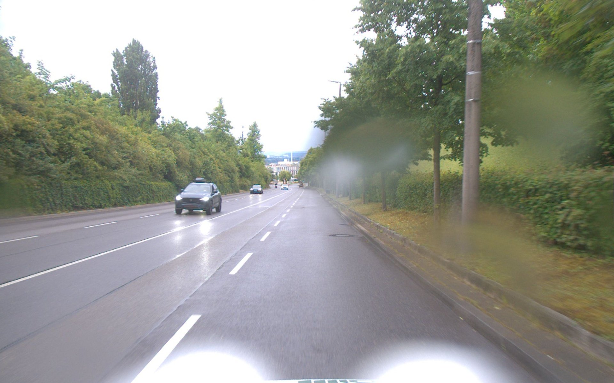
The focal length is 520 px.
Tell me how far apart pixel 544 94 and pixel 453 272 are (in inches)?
333

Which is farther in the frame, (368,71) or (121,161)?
(121,161)

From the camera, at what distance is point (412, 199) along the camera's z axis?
66.4ft

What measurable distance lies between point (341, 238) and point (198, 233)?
4.94 meters

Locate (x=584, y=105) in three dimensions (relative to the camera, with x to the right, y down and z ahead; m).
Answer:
(5.73, -1.66, 10.86)

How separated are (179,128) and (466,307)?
58.5 metres

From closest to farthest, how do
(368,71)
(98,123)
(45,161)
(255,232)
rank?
1. (368,71)
2. (255,232)
3. (45,161)
4. (98,123)

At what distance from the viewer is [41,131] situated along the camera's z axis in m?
23.9

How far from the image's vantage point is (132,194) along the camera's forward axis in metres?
34.1

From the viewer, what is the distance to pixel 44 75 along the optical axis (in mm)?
27972

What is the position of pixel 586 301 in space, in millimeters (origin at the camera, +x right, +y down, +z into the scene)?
(2873, 1131, 5415)

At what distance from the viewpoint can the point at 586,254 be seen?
7.37 metres

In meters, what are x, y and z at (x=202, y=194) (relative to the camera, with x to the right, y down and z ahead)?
(-6.07, 0.31, 28.54)

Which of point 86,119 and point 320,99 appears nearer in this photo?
point 320,99

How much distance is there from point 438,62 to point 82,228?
13.3 meters

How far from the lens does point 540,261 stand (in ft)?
25.3

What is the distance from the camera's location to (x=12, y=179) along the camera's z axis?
2145 centimetres

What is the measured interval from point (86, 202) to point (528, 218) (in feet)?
77.1

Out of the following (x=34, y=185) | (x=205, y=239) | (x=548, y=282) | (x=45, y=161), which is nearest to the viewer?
(x=548, y=282)

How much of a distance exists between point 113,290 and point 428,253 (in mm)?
5962

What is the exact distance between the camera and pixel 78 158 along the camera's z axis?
26.8 metres

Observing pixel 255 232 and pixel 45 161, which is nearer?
pixel 255 232

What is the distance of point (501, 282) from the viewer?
6712 mm
